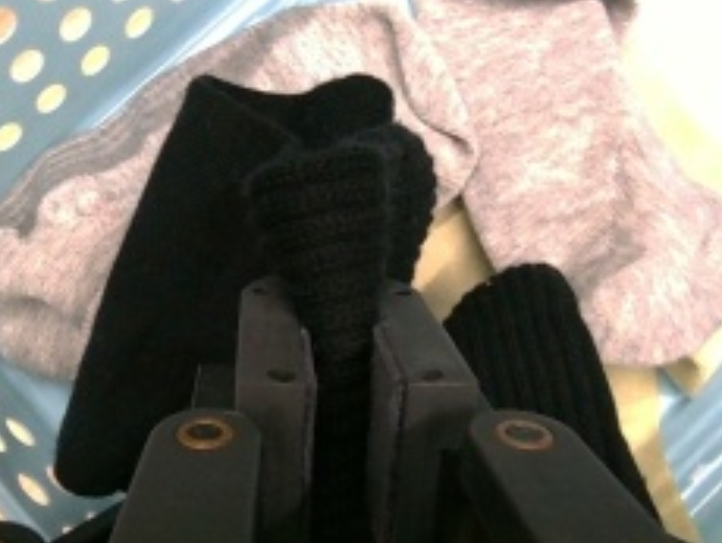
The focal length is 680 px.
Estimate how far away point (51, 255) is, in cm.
16.6
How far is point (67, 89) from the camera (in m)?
0.176
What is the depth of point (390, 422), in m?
0.086
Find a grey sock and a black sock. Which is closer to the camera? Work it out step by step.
Grey sock: at (582, 199), depth ≈ 16.6 cm
Black sock: at (516, 327), depth ≈ 14.3 cm
Depths: 14.3 < 16.6
Answer: black sock
